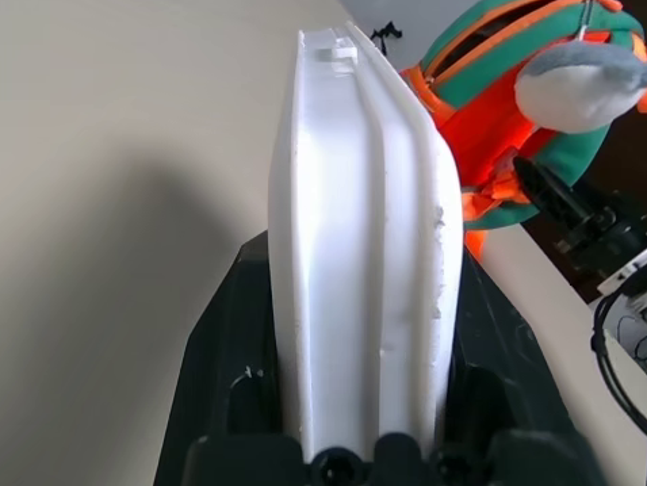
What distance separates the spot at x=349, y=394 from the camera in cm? 7.7 centimetres.
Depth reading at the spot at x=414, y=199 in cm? 7.3 centimetres.
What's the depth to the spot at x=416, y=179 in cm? 7.3 centimetres.
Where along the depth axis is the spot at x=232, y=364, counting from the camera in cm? 7.6 centimetres.
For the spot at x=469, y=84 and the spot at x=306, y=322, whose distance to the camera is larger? The spot at x=469, y=84.
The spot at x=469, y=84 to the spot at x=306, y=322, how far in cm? 38.8 centimetres.
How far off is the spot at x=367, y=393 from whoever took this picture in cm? 7.7 centimetres.
